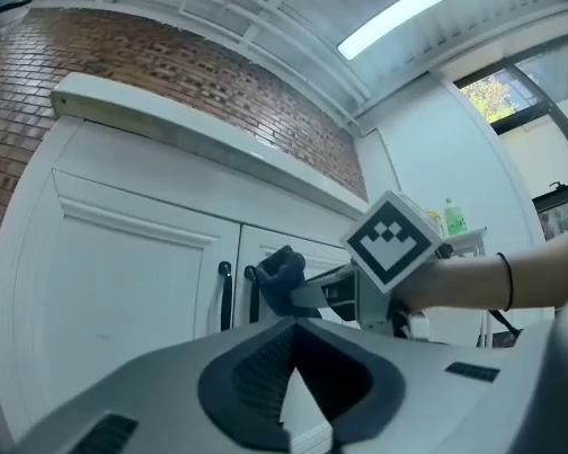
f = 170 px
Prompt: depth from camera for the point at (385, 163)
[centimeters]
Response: 173.9 cm

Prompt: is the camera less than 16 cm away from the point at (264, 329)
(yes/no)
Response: yes

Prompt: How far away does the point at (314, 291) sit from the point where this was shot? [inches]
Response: 7.4 in

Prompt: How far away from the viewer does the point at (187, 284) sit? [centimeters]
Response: 21.2 cm

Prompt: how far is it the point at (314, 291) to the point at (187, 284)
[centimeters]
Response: 17.1 cm

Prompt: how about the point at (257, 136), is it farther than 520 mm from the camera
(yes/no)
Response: yes

